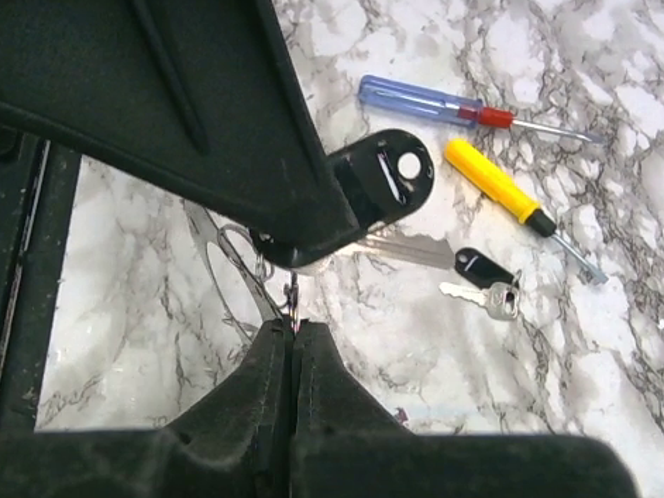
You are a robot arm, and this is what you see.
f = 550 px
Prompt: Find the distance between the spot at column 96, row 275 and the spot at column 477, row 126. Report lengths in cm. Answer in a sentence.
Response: I'd say 30.5 cm.

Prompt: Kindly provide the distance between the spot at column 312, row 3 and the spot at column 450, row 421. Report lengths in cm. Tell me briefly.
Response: approx 37.4 cm

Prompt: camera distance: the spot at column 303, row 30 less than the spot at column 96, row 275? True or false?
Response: false

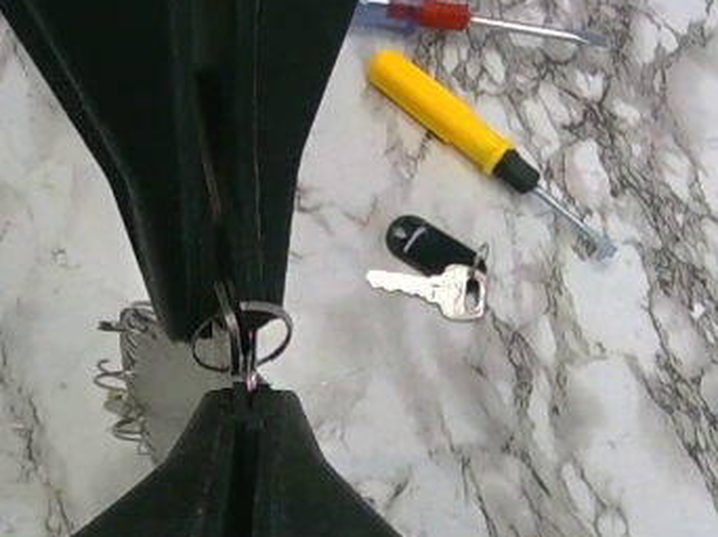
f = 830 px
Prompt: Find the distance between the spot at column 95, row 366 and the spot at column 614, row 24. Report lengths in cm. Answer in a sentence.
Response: I'd say 33.2 cm.

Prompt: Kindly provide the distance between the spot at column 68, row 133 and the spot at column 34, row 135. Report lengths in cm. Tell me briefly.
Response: approx 1.5 cm

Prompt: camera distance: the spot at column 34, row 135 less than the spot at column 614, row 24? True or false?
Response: true

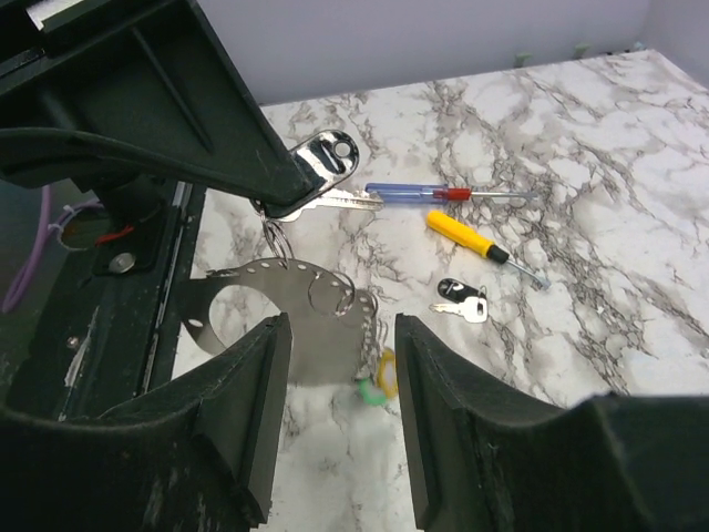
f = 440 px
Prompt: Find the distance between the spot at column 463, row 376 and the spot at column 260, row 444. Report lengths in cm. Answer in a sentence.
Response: I'd say 5.5 cm.

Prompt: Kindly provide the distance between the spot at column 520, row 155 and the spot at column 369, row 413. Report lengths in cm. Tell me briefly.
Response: approx 38.0 cm

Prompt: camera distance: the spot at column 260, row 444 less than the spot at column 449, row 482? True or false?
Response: false

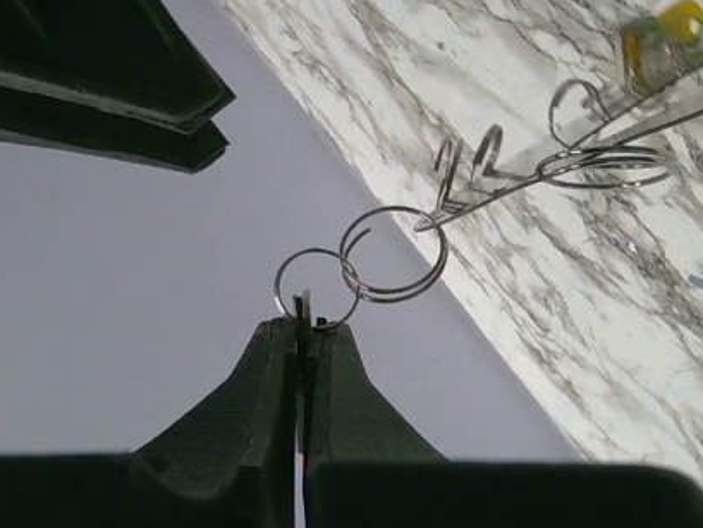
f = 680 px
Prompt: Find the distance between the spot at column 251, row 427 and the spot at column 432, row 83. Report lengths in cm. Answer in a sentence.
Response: I'd say 45.1 cm.

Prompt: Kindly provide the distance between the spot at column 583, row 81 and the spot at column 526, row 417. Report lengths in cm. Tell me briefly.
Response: approx 44.3 cm

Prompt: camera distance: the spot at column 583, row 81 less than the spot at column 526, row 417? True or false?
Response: true

